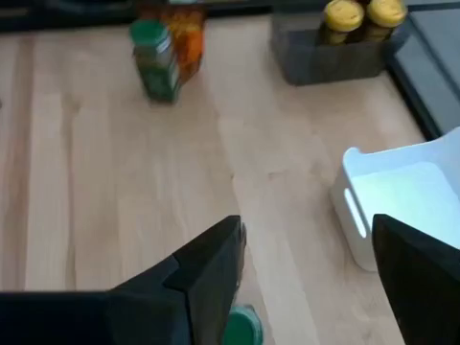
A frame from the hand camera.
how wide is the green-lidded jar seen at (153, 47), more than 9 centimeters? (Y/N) N.
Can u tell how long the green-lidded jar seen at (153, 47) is 10.5 centimeters.
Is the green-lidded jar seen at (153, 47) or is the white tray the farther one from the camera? The white tray.
